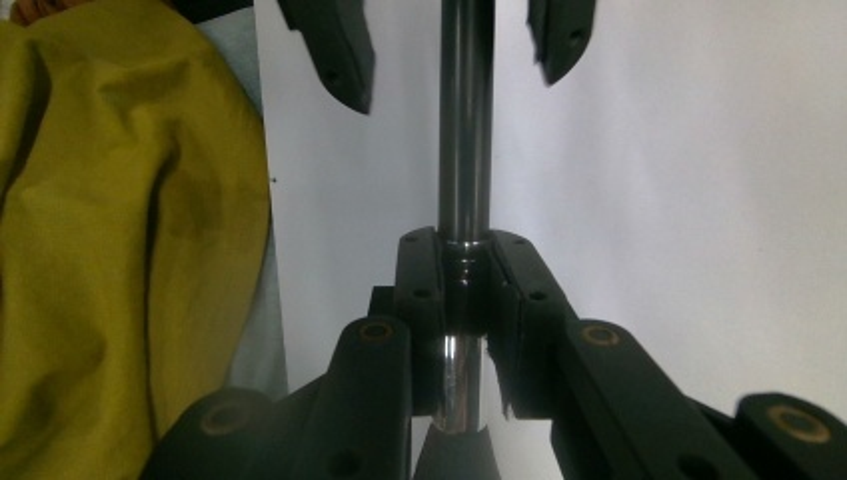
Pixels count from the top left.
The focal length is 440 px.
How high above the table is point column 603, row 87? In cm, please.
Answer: 0.0
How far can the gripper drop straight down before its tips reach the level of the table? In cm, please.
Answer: 5.5
